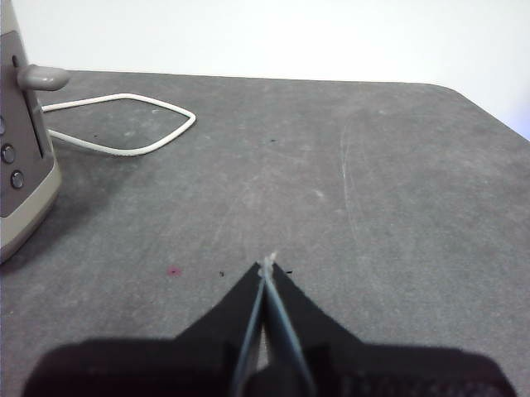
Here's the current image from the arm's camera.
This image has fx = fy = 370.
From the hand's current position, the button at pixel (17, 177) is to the left.
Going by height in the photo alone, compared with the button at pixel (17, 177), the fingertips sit lower.
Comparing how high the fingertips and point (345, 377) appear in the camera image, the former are higher.
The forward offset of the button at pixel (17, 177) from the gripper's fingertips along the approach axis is 14.2cm.
